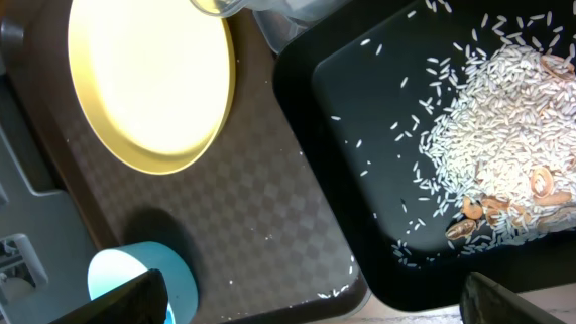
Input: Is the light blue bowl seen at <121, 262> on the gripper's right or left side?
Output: left
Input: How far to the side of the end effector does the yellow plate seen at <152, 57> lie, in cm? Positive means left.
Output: +14.2
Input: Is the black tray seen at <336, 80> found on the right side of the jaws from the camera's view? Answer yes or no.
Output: Yes.
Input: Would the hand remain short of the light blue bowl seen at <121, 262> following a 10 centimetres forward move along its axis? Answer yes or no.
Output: Yes.
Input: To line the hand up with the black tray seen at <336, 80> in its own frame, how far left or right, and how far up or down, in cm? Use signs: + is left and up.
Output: -1.8, +3.9
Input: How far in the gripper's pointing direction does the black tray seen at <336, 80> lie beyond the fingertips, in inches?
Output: 6.7
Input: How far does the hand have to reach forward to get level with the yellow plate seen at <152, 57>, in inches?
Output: 9.4
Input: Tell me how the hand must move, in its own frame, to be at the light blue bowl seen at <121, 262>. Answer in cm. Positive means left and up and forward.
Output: +18.4, -13.3, +18.0
